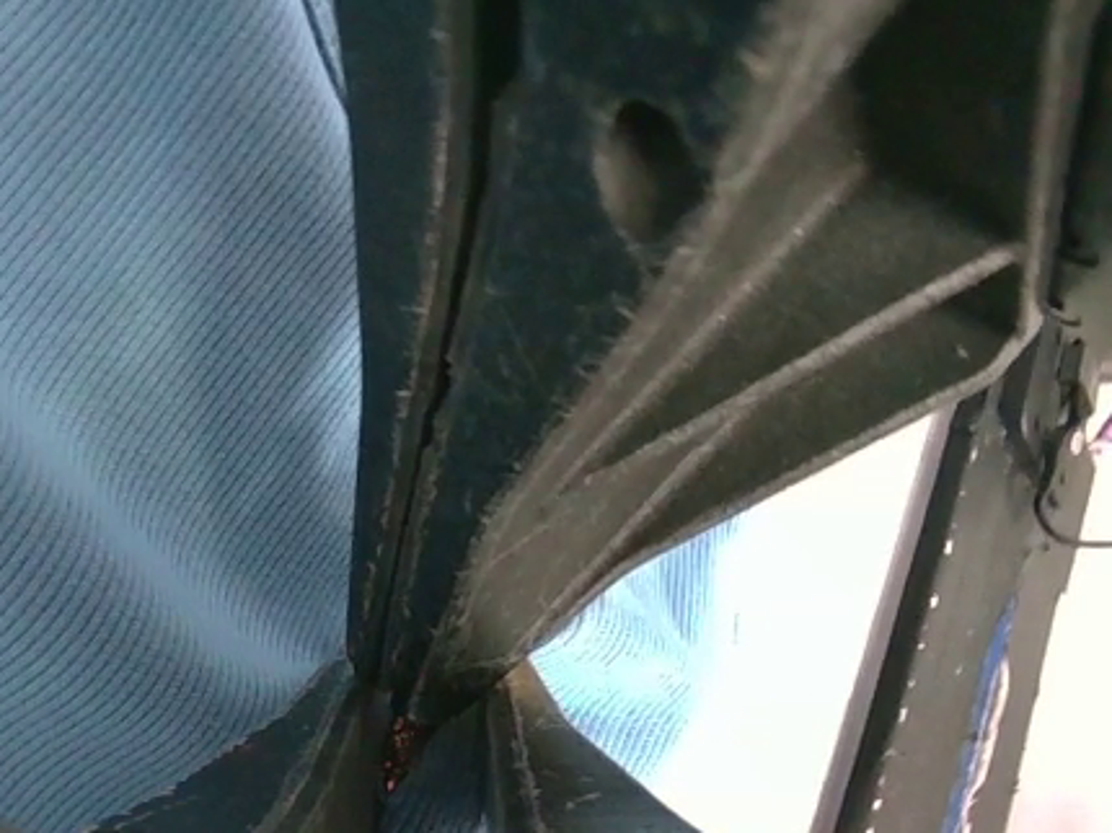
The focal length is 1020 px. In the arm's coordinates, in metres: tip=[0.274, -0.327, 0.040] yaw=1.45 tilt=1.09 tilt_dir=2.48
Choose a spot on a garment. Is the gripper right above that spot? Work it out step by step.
Garment: pixel (6, 366)
Spot straight below the gripper: (337, 643)
Gap right in the picture ≈ -0.053 m
Gap up in the picture ≈ 0.039 m
Picture right, in the arm's axes = (cos(yaw), sin(yaw)) = (cos(1.45), sin(1.45)) = (0.121, 0.993)
Picture up, in the arm's axes = (-sin(yaw), cos(yaw)) = (-0.993, 0.121)
Move = gap right × picture right + gap up × picture up = -0.053 × (0.121, 0.993) + 0.039 × (-0.993, 0.121) = (-0.045, -0.048) m
New position = tip + move = (0.274, -0.327) + (-0.045, -0.048) = (0.229, -0.375) m
Distance to move = √((-0.045)² + (-0.048)²) = 0.066 m
Lined up (within 0.02 m)? 0.066 ≥ 0.02, so no
